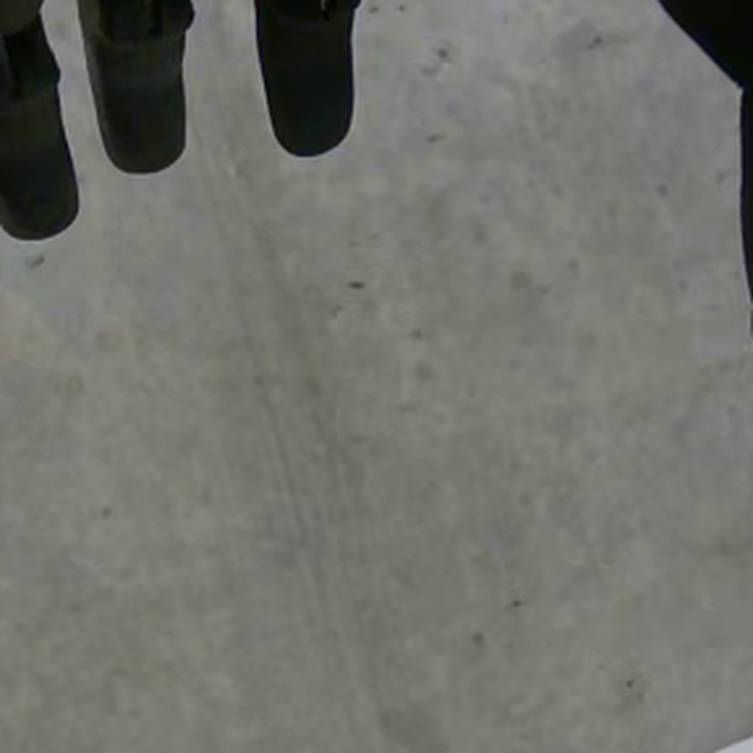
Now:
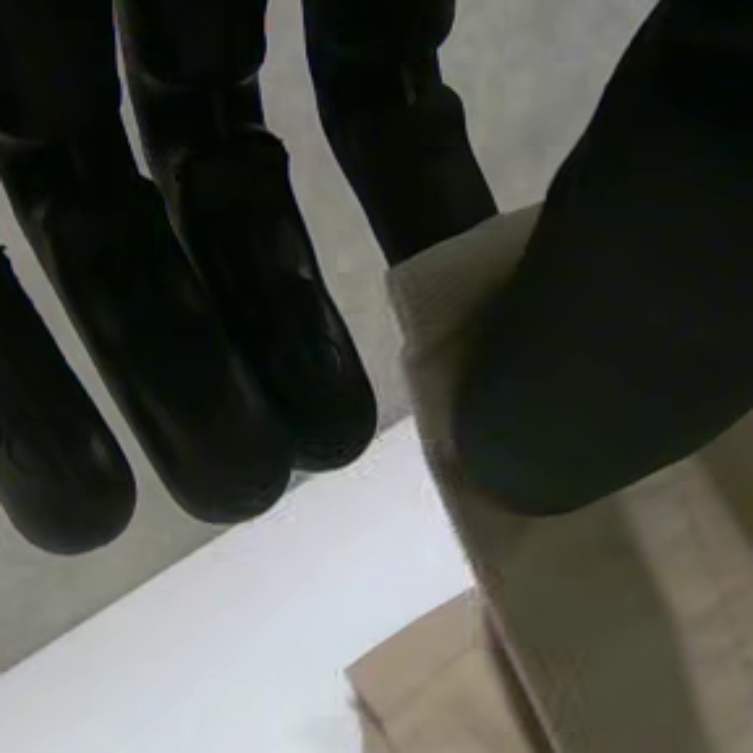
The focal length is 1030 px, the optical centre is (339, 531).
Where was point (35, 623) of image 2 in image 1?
out of view
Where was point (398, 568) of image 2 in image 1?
out of view
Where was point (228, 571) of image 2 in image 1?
out of view
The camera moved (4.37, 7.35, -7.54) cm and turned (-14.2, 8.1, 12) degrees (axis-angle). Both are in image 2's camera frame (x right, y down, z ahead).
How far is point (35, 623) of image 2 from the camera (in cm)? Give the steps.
Match in image 1: out of view, so can't triangulate
Estimated depth ≈ 80.9 cm
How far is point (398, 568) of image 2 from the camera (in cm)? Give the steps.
Match in image 1: out of view, so can't triangulate
Estimated depth ≈ 68.0 cm
